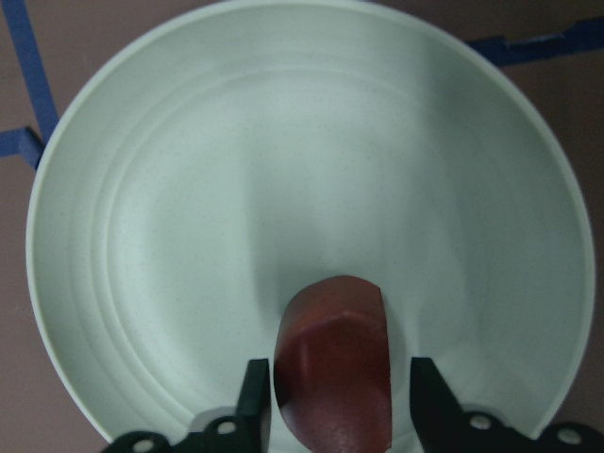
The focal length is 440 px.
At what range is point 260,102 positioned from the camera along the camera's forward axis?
16.0 centimetres

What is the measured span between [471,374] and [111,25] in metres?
0.198

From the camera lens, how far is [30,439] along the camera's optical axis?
23.9cm

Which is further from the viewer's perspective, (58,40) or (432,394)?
(58,40)

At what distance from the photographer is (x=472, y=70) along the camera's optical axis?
13.1 cm

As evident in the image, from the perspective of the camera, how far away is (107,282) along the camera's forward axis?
0.182m

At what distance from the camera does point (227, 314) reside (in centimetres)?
18.8

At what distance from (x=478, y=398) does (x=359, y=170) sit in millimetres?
104

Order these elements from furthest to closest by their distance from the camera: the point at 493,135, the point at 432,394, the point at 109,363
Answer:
the point at 109,363 > the point at 493,135 > the point at 432,394

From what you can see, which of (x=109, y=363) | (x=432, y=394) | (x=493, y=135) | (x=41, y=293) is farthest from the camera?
(x=109, y=363)

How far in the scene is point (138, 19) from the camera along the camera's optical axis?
170mm

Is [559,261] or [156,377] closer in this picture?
[559,261]

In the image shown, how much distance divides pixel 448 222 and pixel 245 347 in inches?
3.95

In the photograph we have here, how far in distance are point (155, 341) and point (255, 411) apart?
0.306 ft

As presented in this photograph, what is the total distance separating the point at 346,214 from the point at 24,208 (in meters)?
0.146

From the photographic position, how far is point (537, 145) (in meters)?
0.136

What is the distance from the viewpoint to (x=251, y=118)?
0.535 ft

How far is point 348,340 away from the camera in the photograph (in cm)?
14.4

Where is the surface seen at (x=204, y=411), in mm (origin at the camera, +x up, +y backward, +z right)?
(-84, -201, -48)

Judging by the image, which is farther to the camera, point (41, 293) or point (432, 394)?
point (41, 293)

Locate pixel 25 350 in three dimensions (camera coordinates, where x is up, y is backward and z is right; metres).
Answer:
(-0.063, -0.222, -0.144)

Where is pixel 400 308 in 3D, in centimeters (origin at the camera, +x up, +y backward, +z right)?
(-3.3, -18.0, 3.7)

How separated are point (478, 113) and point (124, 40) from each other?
13.6 centimetres
